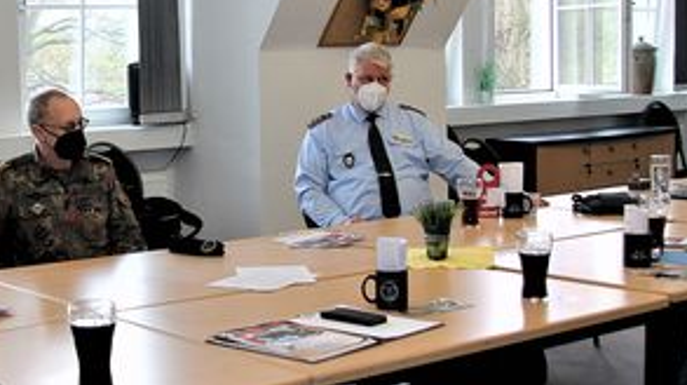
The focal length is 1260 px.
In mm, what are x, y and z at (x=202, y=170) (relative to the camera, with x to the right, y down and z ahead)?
(-726, -116, 6487)

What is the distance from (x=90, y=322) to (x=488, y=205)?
2495 mm

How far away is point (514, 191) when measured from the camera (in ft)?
14.3

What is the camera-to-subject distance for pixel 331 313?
2.65 meters

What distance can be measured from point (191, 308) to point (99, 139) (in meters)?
3.32

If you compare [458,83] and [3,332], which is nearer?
[3,332]

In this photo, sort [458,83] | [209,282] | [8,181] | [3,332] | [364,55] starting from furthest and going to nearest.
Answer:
[458,83]
[364,55]
[8,181]
[209,282]
[3,332]

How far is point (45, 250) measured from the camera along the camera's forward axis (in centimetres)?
391

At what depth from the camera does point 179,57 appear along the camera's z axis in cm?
639

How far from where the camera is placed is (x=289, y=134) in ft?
20.5

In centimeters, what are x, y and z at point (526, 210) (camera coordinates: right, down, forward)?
(62, 6, 438)

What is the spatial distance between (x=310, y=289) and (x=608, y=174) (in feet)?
18.1

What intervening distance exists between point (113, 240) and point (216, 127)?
238 cm

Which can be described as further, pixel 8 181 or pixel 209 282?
pixel 8 181

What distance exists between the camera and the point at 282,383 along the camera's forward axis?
2.14m

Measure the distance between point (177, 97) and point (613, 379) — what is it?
270 cm

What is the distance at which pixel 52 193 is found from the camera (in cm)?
394

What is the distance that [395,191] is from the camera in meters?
4.78

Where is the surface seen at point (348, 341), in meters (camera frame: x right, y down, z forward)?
(0.01, 0.29, 2.42)

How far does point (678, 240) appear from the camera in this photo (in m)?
3.72

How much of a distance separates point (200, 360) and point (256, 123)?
12.7 ft

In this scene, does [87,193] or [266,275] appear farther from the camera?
[87,193]

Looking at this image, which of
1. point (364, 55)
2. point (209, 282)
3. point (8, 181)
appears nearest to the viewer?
point (209, 282)
